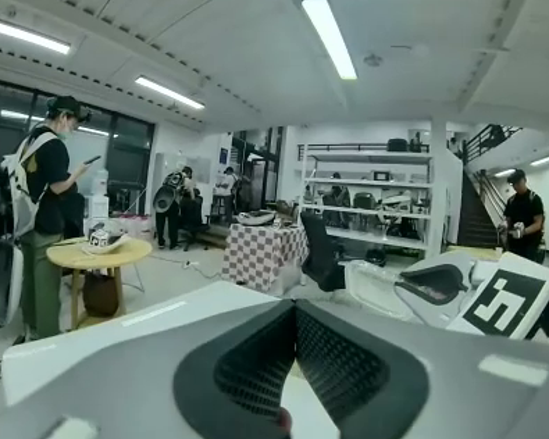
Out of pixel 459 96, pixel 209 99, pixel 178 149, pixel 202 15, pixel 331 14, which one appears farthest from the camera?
pixel 178 149

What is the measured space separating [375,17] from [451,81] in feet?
5.35

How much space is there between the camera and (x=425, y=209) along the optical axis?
9.151ft

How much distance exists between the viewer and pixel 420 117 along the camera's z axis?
2.83 meters

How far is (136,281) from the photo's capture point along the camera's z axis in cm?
227.4

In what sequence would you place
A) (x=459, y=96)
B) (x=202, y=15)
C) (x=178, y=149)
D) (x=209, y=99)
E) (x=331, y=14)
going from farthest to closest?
(x=178, y=149) > (x=209, y=99) > (x=459, y=96) > (x=202, y=15) > (x=331, y=14)

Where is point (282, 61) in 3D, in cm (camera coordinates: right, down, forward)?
(7.1, -217.1, 243.8)

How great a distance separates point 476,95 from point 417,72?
947 mm

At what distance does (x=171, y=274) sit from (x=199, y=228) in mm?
1669

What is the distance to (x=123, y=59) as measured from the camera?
2328mm

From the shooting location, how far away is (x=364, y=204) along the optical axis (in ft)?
10.17

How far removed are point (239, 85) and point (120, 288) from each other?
3457 mm

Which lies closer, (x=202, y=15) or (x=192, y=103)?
(x=202, y=15)

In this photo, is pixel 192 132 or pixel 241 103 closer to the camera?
pixel 241 103

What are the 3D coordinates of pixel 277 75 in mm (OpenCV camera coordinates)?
(1, -2211, 2808)

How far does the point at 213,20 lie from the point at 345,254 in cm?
398.9

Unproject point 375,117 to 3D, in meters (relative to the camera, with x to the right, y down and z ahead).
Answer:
(1.827, -1.858, 3.270)

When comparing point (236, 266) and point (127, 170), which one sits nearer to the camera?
point (236, 266)

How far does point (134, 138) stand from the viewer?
410.2cm

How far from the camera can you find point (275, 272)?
2.03 metres

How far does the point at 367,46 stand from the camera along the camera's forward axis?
183.4cm

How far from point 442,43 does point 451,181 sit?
4.05 metres

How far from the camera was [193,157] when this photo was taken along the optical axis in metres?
5.01
